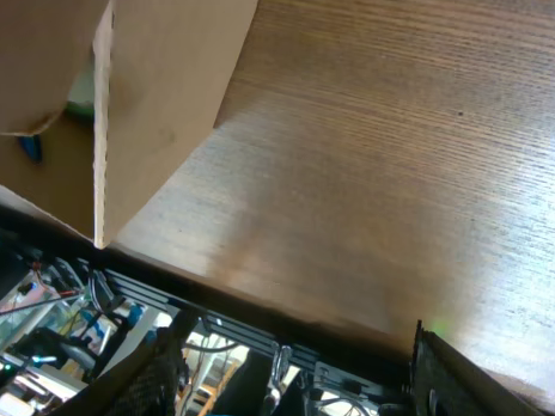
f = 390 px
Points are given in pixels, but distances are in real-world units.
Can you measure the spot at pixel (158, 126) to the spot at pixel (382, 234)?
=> 15.4 cm
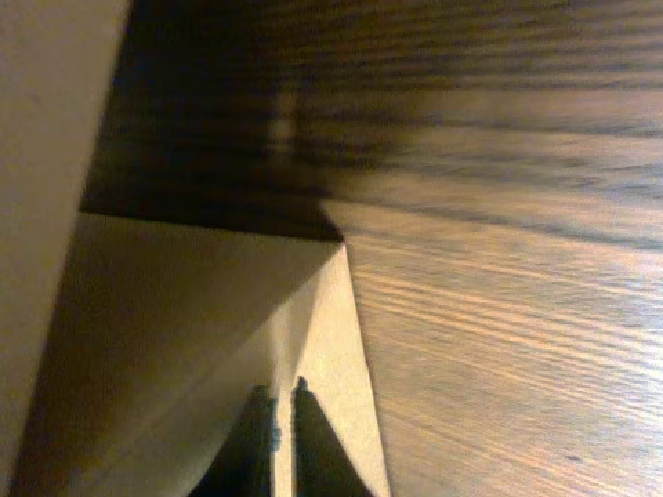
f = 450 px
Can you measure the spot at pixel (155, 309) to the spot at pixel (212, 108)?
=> 5.9 cm
